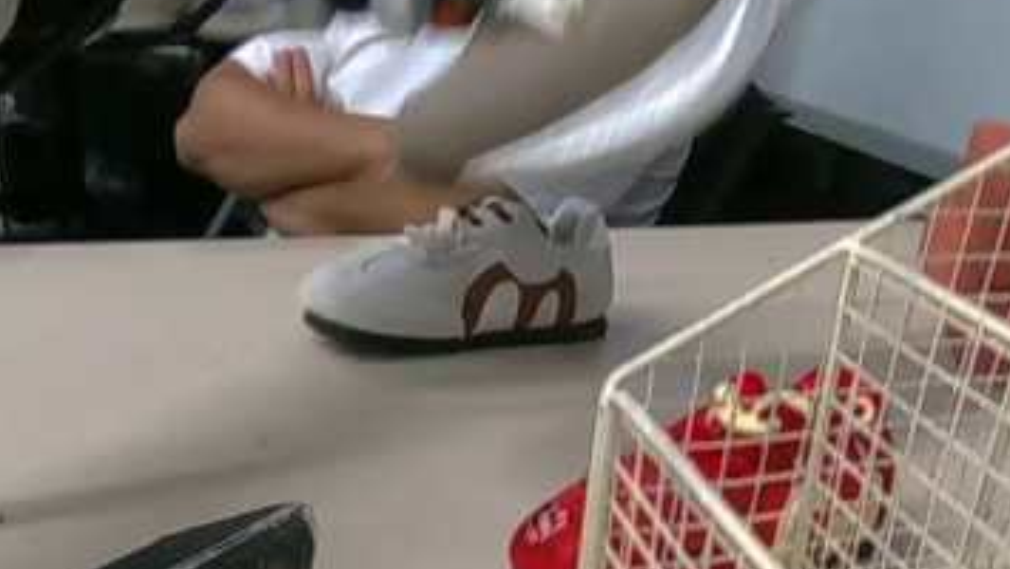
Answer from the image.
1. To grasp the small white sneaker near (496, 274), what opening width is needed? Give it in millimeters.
Close to 71 millimeters.
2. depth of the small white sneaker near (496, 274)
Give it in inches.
21.2 inches from the camera.
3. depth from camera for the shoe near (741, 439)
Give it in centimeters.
Depth: 36.5 centimeters.
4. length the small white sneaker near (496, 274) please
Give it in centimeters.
close to 15.0 centimeters
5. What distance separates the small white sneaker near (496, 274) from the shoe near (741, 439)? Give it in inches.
About 8.4 inches, straight-line.
